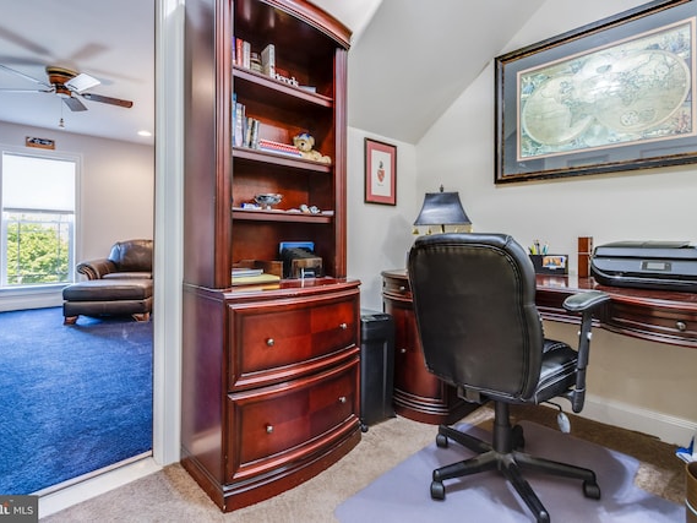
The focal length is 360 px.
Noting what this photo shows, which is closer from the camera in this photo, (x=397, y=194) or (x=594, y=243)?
(x=594, y=243)

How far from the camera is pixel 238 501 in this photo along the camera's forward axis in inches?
53.8

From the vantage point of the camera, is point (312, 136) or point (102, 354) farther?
point (102, 354)

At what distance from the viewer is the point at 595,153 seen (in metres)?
2.10

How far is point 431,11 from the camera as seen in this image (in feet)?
6.78

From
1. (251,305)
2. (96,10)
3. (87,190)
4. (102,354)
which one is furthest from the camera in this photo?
(87,190)

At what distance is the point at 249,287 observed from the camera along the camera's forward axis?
155 cm

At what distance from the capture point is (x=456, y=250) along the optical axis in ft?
4.21

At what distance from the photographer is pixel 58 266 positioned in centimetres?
534

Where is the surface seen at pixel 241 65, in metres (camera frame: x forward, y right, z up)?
(1.64, -0.48, 0.89)

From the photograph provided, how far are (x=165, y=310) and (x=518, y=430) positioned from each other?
1.74 meters

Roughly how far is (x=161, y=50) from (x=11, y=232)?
5.08 metres

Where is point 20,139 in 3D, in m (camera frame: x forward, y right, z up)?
(5.00, -4.57, 1.71)

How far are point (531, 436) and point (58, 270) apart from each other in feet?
20.8

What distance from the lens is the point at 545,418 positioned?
2.14 m

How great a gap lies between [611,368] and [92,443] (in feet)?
9.20

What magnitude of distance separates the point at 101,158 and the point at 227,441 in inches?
233

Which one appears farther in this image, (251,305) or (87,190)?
(87,190)

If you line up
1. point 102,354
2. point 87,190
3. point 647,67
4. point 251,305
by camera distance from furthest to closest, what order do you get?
point 87,190 > point 102,354 > point 647,67 > point 251,305

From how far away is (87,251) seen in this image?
5540 millimetres

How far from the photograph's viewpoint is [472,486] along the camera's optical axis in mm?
1524

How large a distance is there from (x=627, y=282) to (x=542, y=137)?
1.12m

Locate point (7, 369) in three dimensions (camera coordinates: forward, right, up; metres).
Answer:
(2.76, -2.62, -0.83)
